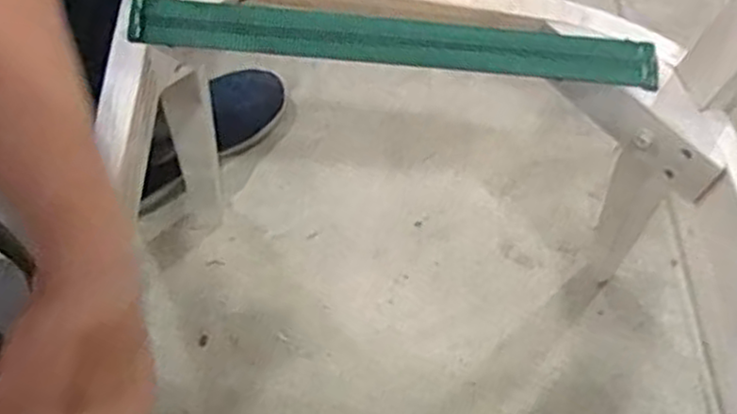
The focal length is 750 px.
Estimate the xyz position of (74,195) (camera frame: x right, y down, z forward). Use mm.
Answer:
(-139, -5, 362)

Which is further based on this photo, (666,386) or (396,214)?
(396,214)

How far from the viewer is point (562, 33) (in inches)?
23.62

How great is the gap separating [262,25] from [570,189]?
588 millimetres

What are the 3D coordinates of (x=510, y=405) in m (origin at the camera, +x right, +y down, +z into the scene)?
(0.170, 0.237, 0.869)

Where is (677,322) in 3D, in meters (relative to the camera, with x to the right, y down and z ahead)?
(0.399, 0.149, 0.945)

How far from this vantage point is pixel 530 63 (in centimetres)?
57.9

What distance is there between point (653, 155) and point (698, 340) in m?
0.446

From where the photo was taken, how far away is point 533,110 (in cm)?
109.1

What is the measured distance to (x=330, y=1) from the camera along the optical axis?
2.000ft

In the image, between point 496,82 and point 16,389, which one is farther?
point 496,82

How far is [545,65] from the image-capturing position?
0.578 metres

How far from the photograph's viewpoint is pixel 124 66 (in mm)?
551

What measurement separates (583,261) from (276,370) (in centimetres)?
42.1

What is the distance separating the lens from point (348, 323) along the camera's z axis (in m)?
0.915

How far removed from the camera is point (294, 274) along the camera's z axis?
0.943m

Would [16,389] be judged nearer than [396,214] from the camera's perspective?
Yes

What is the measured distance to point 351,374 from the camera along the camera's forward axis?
0.884 m

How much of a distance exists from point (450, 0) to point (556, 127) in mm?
514

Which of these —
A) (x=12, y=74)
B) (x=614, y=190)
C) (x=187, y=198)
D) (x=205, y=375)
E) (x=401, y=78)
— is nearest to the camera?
(x=12, y=74)

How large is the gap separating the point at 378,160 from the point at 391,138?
0.131ft

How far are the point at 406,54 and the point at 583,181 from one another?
535mm

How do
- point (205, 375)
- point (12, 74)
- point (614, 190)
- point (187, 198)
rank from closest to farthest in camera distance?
point (12, 74), point (614, 190), point (205, 375), point (187, 198)
